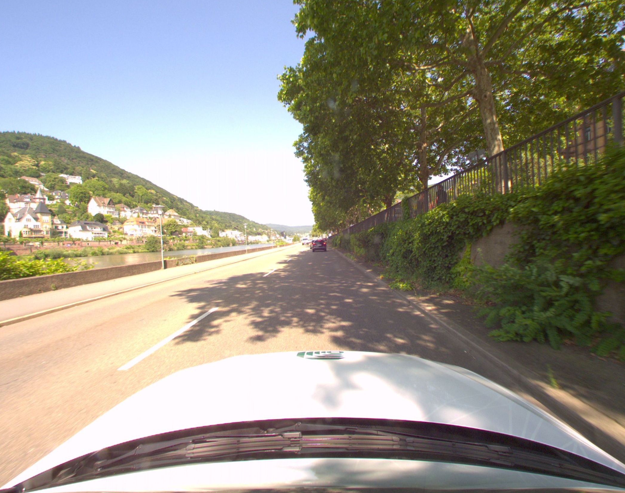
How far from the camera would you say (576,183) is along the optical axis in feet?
10.7

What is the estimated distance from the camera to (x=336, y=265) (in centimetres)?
1706

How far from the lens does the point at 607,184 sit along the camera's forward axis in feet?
8.88

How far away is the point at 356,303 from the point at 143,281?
10789 mm

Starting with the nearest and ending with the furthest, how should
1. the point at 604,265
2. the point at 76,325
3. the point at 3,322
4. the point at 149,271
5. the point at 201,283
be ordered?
the point at 604,265
the point at 76,325
the point at 3,322
the point at 201,283
the point at 149,271

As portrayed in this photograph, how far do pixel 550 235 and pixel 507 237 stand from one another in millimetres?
619

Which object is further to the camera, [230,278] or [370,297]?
[230,278]

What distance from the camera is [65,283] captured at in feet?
37.6

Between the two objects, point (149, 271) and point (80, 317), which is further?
point (149, 271)

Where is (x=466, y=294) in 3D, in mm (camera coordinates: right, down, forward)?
(3258, 1013, 6137)

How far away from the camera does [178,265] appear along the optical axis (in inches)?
805

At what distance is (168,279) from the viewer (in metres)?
13.5

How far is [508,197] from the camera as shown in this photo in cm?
472

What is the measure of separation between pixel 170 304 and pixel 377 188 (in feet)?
43.0

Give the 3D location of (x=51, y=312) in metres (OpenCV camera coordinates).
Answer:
(-6.71, 1.68, 7.61)

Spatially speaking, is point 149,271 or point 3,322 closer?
point 3,322

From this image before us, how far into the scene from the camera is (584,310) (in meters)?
3.45

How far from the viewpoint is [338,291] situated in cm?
848

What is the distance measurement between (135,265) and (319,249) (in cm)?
2296

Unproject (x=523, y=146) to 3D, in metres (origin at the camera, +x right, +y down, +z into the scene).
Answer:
(3.51, -1.65, 4.76)

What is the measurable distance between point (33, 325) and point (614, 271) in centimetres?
997

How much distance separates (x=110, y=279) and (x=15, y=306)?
19.0 feet

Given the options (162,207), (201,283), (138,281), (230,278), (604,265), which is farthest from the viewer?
(162,207)
